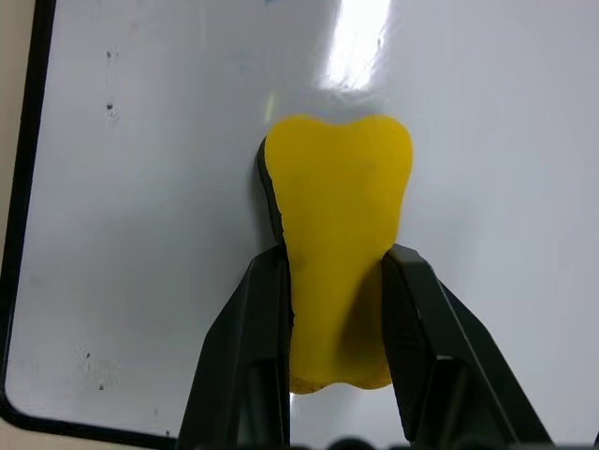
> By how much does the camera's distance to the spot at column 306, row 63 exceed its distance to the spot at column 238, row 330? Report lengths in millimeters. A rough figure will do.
Around 37 mm
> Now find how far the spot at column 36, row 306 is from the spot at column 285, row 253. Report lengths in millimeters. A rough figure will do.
Around 77 mm
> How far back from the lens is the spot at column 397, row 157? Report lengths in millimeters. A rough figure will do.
Around 88 mm
